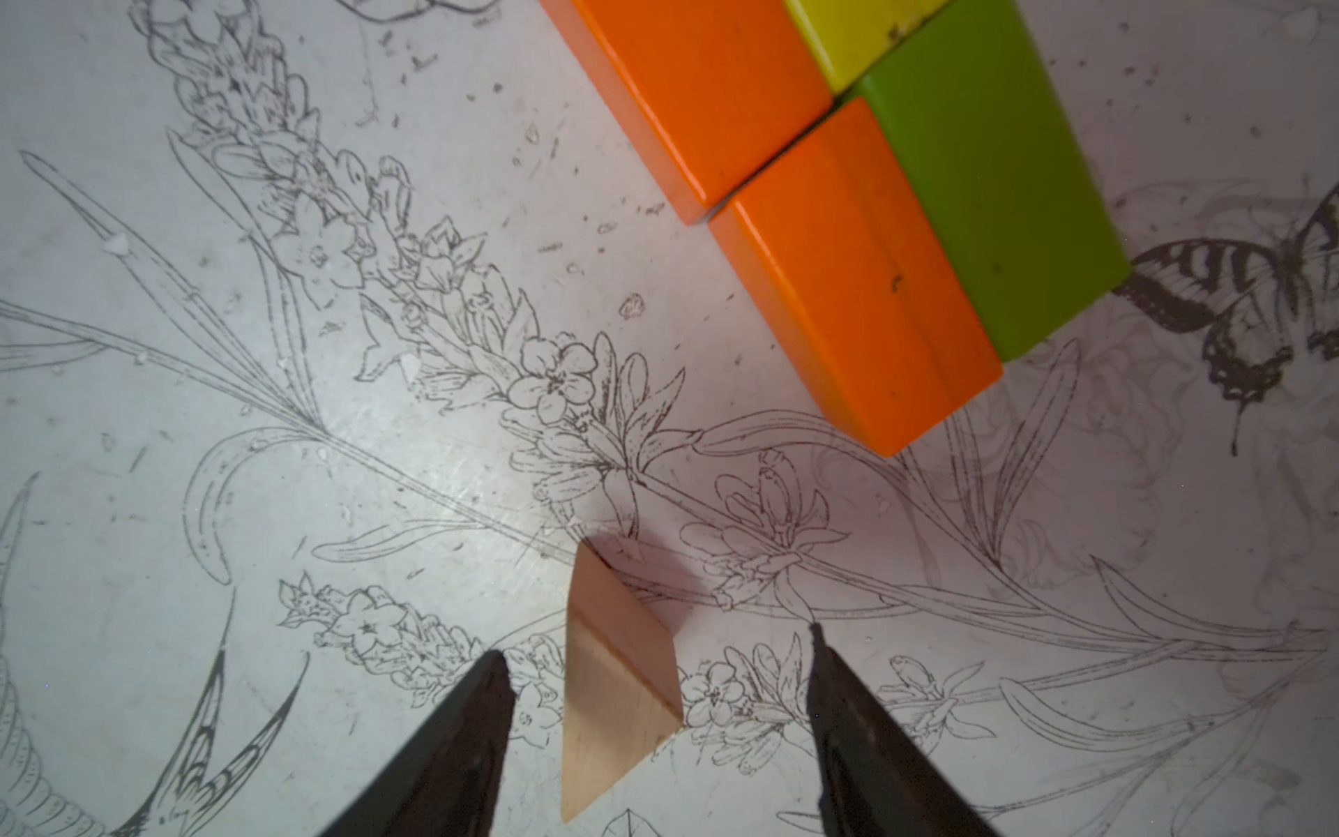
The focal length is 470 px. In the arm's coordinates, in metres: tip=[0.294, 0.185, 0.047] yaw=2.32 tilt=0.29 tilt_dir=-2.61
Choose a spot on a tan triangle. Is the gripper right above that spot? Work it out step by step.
Tan triangle: at (616, 697)
Spot straight below the gripper: (652, 571)
Offset right in the image ≈ -0.009 m
Offset up in the image ≈ -0.013 m
Image right, in the arm's axes = (cos(yaw), sin(yaw)) = (cos(2.32), sin(2.32)) = (-0.681, 0.732)
Image up, in the arm's axes = (-sin(yaw), cos(yaw)) = (-0.732, -0.681)
Move = offset right * image right + offset up * image up = -0.009 * (-0.681, 0.732) + (-0.013) * (-0.732, -0.681) = (0.016, 0.002) m
New position = tip + move = (0.294, 0.185) + (0.016, 0.002) = (0.310, 0.187) m
Distance to move = sqrt(0.016^2 + 0.002^2) = 0.016 m
Lined up (within 0.02 m)? 0.016 < 0.02, so yes
